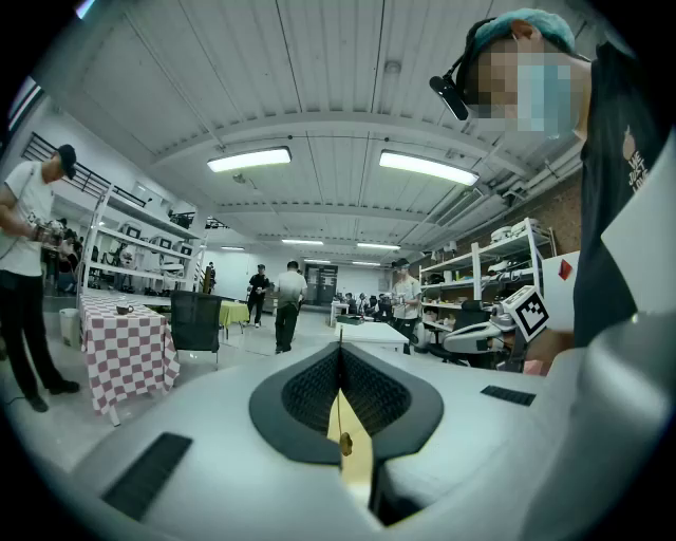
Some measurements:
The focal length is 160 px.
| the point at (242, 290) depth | 525 centimetres |
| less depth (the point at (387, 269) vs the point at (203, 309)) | the point at (203, 309) |
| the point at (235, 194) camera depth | 308 centimetres |
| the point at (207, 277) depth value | 505 centimetres |
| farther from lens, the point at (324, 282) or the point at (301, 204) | the point at (324, 282) |
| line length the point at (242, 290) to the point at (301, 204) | 393 centimetres |
